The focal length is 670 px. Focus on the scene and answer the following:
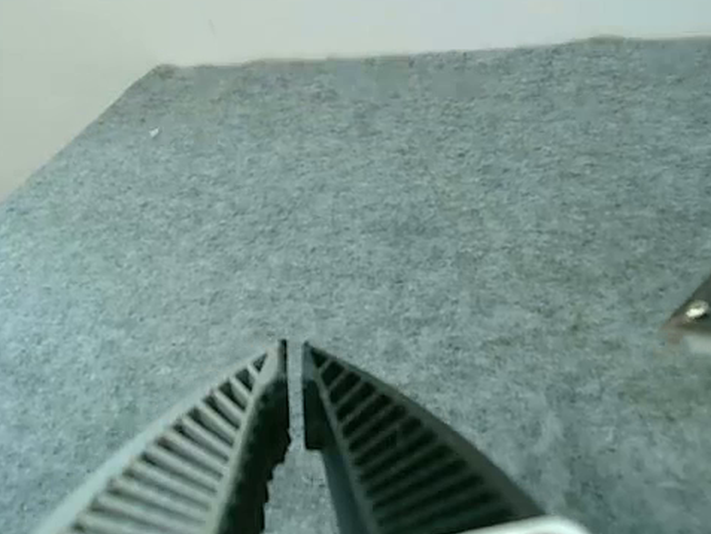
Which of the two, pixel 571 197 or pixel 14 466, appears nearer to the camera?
pixel 14 466

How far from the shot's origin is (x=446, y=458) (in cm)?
9.4

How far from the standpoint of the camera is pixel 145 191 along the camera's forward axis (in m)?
0.433

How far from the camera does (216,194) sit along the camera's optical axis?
0.408 m

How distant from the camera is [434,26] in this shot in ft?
1.528

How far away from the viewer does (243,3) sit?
0.512m

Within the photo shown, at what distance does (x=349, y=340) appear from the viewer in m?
0.292

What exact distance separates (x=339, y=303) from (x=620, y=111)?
193 millimetres

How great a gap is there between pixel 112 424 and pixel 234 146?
0.216 m

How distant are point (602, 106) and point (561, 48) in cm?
8.1

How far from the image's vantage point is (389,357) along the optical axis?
11.00 inches

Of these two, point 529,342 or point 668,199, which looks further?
point 668,199

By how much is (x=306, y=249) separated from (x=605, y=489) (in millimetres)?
184

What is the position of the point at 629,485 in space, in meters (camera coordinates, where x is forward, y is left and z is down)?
(0.216, -0.087, 0.069)

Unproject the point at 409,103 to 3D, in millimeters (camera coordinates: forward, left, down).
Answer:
(433, -35, -106)

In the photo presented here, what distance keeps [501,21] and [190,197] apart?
0.776 feet

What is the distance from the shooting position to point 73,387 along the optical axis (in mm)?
314

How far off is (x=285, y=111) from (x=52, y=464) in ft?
0.906

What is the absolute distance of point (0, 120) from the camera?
0.722 metres

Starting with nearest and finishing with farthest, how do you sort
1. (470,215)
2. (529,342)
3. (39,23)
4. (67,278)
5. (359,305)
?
(529,342) → (359,305) → (470,215) → (67,278) → (39,23)

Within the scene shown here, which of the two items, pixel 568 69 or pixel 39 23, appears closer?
pixel 568 69

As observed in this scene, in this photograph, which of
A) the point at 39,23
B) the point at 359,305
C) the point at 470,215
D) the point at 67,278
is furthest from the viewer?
the point at 39,23

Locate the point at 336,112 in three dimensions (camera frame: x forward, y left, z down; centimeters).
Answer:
(44.7, 1.3, -10.4)
